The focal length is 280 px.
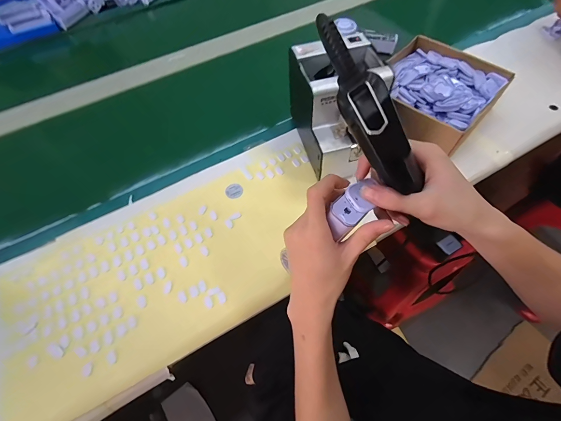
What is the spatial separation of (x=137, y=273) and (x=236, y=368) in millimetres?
231

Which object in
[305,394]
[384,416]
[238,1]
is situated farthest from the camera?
[238,1]

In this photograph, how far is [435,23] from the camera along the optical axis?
61.73 inches

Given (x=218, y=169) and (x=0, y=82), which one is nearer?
(x=218, y=169)

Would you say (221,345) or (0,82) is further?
(0,82)

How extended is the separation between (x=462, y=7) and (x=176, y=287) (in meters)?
1.97

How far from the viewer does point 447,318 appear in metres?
1.13

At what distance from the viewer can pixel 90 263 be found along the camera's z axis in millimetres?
432

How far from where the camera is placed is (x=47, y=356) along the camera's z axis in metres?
0.36

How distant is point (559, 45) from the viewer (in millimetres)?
660

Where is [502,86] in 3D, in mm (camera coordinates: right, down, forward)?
(407, -227, 518)

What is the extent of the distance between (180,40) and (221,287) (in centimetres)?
100.4

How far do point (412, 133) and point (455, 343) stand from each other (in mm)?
998

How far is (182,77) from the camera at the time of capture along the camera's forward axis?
0.74m

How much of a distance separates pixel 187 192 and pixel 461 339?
1.19m

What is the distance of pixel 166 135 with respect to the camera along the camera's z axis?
2.512 feet

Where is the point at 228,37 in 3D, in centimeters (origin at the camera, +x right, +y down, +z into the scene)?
(-14.6, -48.1, 79.1)

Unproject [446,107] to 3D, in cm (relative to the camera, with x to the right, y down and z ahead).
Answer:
(30.5, -19.0, 52.2)

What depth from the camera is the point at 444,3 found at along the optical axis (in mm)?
1492

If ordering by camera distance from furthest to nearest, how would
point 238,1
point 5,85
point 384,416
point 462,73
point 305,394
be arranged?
point 238,1 → point 5,85 → point 462,73 → point 384,416 → point 305,394

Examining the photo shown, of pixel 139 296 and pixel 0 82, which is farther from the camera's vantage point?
pixel 0 82

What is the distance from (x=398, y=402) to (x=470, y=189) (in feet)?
1.02

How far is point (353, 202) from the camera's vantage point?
0.850 ft
